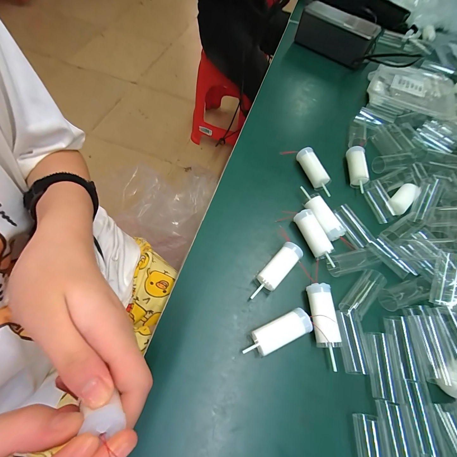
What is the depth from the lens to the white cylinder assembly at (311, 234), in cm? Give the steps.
Edge pixels: (301, 210), (334, 267)
Real size parallel to the image plane ≈ 6.8 cm
Size in the image = √((334 - 301)² + (267 - 210)²) = 66 px
Focal length ≈ 230 px
Distance = focal length × real size / size in the image = 230 × 6.8 / 66 = 23.7 cm
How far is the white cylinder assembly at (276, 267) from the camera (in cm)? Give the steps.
Edge pixels: (296, 244), (250, 299)
Real size parallel to the image plane ≈ 6.8 cm
Size in the image = √((296 - 250)² + (299 - 244)²) = 72 px
Distance = focal length × real size / size in the image = 230 × 6.8 / 72 = 21.7 cm
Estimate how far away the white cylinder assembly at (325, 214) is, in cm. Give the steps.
Edge pixels: (300, 186), (339, 237)
Real size parallel to the image plane ≈ 7.1 cm
Size in the image = √((339 - 300)² + (237 - 186)²) = 64 px
Distance = focal length × real size / size in the image = 230 × 7.1 / 64 = 25.5 cm
